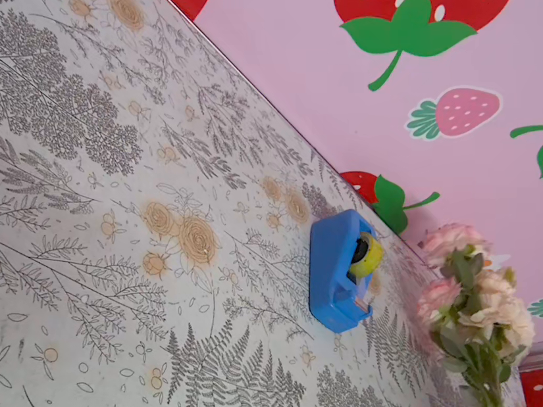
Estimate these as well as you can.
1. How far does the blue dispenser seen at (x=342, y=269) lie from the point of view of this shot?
449 millimeters or so.
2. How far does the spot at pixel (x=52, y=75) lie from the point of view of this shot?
311 millimeters or so.
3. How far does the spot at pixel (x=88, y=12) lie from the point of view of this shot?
367 millimeters or so.
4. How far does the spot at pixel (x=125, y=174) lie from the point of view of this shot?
328 millimeters or so.
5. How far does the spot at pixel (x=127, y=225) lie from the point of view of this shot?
310 millimeters or so.
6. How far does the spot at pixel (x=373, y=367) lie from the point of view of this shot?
484 millimeters or so.
